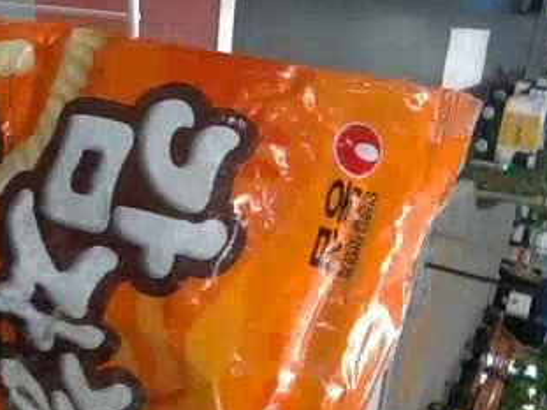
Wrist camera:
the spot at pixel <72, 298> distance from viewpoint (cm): 18.2
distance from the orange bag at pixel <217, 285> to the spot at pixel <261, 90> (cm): 5.5
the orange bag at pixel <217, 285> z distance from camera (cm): 17.9
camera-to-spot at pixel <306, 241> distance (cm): 18.6
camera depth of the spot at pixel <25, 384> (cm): 18.5
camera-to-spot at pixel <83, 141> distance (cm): 18.9
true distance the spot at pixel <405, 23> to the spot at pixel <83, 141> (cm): 399.4
